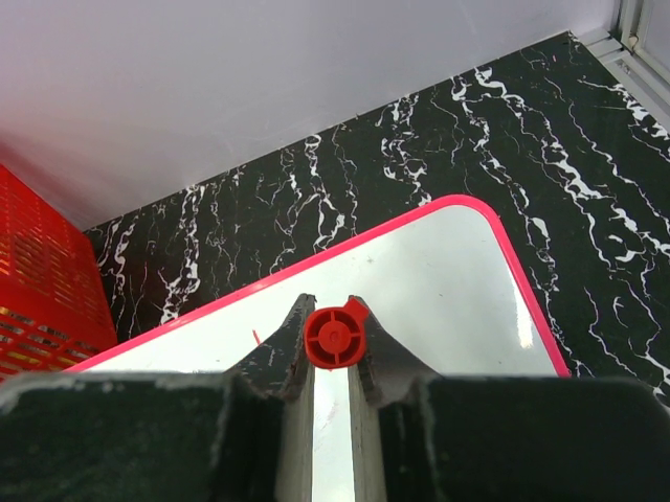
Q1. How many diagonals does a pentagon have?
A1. A pentagon has five diagonals.

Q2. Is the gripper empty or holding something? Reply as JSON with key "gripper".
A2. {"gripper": "holding something"}

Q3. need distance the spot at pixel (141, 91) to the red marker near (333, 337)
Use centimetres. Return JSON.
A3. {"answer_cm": 55.5}

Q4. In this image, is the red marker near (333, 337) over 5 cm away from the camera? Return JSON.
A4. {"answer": true}

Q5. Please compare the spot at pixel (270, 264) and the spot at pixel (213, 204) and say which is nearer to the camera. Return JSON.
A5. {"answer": "spot at pixel (270, 264)"}

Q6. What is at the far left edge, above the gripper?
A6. A red plastic basket

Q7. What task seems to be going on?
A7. Drawing on a whiteboard

